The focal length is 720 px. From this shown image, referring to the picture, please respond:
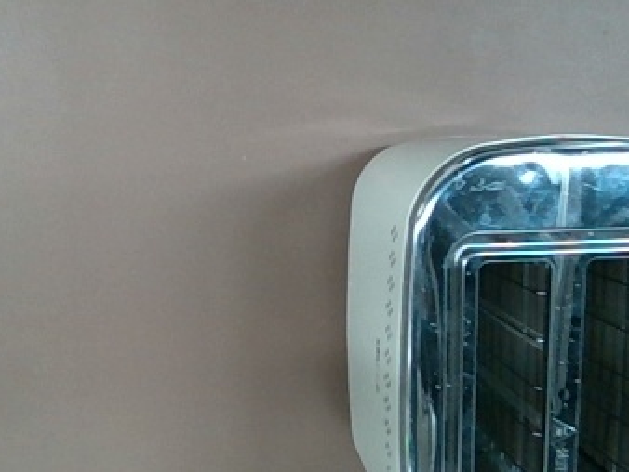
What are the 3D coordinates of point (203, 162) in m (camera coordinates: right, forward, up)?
(-0.079, 0.505, 0.052)

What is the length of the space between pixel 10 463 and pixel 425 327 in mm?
347

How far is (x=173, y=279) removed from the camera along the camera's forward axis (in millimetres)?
513

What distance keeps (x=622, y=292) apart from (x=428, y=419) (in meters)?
0.12

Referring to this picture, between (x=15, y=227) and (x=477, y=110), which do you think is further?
(x=477, y=110)

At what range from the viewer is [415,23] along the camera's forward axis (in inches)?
20.19

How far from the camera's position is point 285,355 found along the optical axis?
1.746 ft

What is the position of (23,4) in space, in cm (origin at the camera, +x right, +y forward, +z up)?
(-20.0, 47.3, 16.0)

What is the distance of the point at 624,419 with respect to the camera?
400mm

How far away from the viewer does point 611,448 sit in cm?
41.0

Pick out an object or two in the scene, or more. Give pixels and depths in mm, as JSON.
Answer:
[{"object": "toaster", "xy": [559, 368], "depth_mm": 374}]

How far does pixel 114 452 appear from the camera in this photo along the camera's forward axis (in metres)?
0.53

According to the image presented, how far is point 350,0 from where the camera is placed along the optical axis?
505 mm

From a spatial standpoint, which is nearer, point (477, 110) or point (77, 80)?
point (77, 80)

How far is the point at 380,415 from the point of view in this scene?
0.41m

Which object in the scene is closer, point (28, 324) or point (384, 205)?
point (384, 205)

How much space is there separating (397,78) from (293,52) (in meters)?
0.07

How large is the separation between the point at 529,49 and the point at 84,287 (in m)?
0.36
